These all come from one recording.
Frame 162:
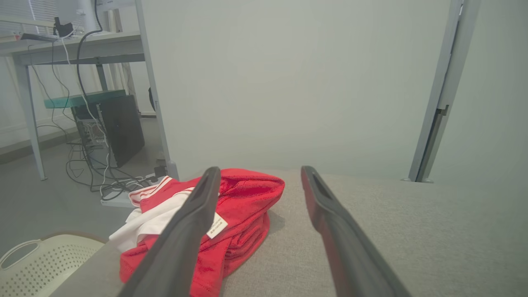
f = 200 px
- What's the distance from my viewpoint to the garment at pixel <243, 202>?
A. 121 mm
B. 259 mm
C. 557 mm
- B
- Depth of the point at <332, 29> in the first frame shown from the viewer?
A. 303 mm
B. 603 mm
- B
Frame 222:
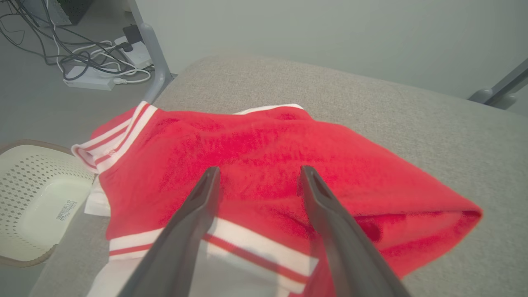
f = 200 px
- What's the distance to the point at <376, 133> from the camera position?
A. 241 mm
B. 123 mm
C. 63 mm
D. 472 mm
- A
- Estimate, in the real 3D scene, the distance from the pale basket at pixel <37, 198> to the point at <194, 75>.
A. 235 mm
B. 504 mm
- B
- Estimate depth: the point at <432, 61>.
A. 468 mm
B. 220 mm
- A
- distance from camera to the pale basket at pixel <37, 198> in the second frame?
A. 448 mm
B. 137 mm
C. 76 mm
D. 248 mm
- A
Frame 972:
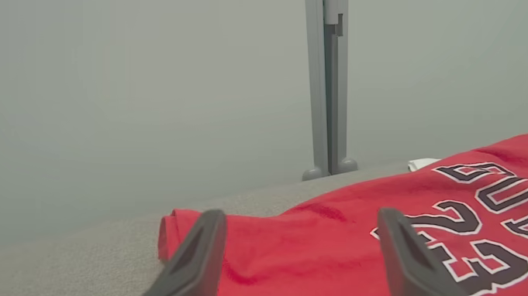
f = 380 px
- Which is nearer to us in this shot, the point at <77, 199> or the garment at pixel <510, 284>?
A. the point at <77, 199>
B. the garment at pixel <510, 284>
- B
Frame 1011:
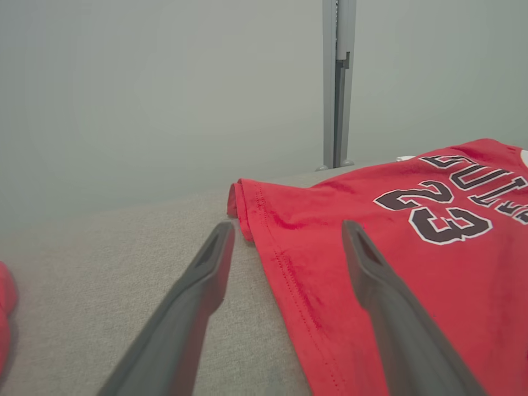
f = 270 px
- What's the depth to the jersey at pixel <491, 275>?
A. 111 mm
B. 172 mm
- B
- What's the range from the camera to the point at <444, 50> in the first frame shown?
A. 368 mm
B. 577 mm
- B
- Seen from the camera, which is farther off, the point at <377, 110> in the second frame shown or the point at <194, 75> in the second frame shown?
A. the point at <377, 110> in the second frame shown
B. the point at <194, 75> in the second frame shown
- B
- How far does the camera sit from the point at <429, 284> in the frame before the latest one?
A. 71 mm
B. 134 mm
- A
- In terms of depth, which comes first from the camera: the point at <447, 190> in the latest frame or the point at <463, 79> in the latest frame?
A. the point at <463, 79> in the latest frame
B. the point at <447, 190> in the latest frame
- B
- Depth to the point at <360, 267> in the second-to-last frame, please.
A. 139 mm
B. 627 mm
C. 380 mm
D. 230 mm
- D
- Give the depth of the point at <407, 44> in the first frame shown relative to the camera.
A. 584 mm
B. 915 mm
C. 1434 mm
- A
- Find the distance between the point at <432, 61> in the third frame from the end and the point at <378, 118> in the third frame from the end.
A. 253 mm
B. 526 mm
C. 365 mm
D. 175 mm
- C
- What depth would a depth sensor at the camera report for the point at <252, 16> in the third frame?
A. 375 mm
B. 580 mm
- B
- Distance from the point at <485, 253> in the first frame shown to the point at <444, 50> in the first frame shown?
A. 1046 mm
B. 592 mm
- B
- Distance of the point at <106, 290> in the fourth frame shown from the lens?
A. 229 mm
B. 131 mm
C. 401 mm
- A
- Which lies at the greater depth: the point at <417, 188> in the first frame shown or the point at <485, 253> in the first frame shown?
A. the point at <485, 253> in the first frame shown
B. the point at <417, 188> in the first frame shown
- B
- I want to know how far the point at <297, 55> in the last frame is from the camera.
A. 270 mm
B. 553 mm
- B
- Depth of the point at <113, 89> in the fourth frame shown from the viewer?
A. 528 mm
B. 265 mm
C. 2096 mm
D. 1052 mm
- A
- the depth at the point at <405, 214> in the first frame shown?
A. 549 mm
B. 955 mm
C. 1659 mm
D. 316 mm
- D
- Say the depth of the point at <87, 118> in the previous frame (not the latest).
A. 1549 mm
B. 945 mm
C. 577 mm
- C
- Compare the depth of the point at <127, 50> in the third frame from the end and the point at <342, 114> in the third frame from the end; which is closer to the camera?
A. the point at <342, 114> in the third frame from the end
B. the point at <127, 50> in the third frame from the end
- A
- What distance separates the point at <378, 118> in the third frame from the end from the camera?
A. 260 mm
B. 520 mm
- A
